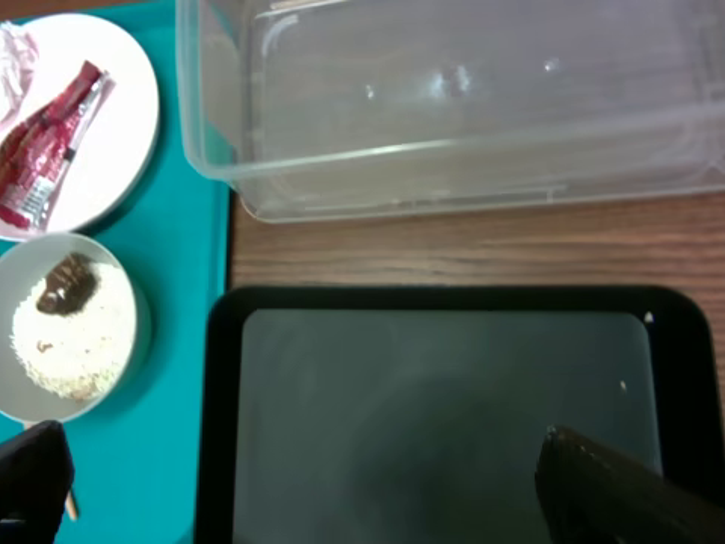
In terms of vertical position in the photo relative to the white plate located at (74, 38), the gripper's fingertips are further down.
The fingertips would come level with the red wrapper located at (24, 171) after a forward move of 0.288 metres.
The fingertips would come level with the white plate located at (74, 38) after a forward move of 0.351 metres.
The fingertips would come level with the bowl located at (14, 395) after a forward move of 0.185 metres.
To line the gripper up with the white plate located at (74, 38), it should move 0.181 metres to the left and 0.078 metres up.
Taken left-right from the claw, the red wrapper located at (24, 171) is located 0.208 metres to the left.
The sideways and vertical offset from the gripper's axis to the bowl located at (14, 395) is 0.190 metres to the left and 0.137 metres down.
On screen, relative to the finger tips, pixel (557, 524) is lower.
